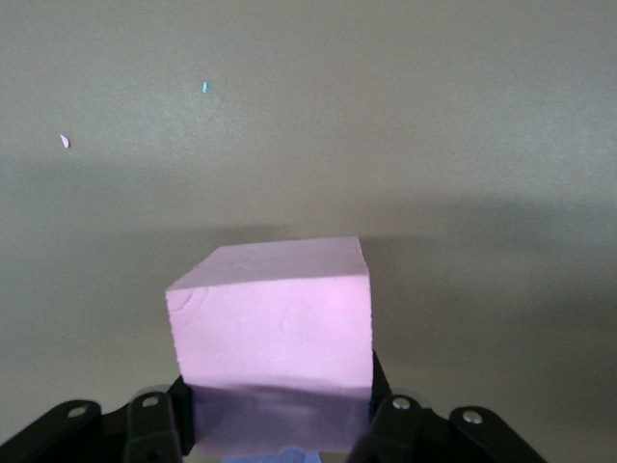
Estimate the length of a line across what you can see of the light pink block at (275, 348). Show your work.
True size ≈ 6.2 cm
Edges: (177, 355), (371, 342)
Size in the image = √((371 - 177)² + (355 - 342)²) = 194 px
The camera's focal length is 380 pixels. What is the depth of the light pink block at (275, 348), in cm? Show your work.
Distance = focal length · true size / size in the image = 380 · 6.2 / 194 = 12.1 cm
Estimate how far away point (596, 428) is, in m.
0.252
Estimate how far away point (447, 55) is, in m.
0.216
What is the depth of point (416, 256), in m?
0.239
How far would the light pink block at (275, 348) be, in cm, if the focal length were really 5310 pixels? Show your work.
Distance = focal length · true size / size in the image = 5310 · 6.2 / 194 = 169.7 cm
